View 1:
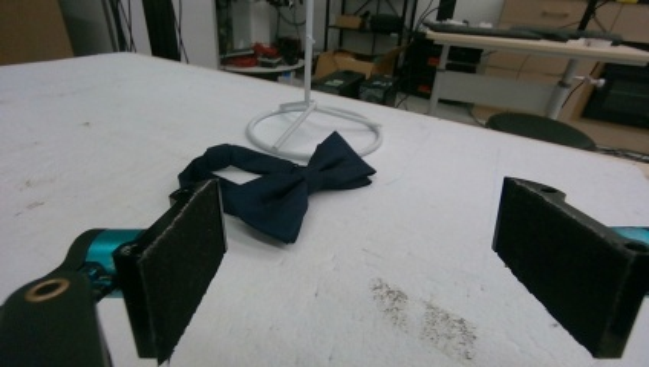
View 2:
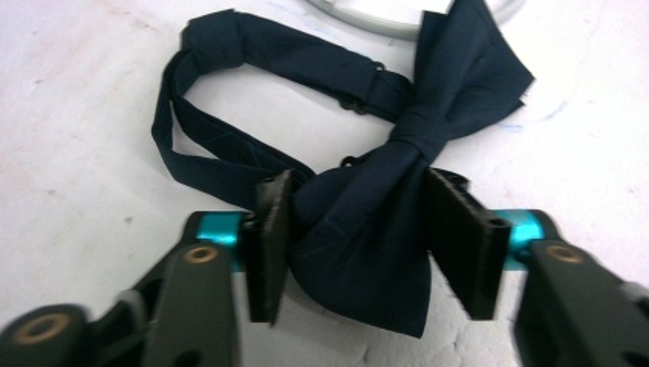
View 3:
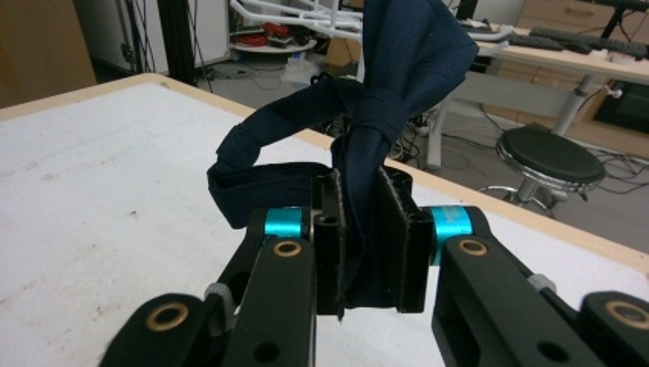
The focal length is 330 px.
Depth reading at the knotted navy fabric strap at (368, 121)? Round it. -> 0.1 meters or so.
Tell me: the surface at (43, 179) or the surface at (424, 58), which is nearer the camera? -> It looks like the surface at (424, 58) is nearer.
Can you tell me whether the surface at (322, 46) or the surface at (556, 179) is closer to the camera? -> The surface at (556, 179) is nearer the lens.
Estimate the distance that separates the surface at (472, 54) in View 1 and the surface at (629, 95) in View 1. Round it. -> My estimate is 0.9 meters.
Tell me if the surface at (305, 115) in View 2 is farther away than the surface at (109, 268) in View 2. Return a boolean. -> true
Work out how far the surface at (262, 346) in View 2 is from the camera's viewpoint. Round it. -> Depth: 0.1 meters.
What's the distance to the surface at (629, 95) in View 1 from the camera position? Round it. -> Maybe 2.0 meters.
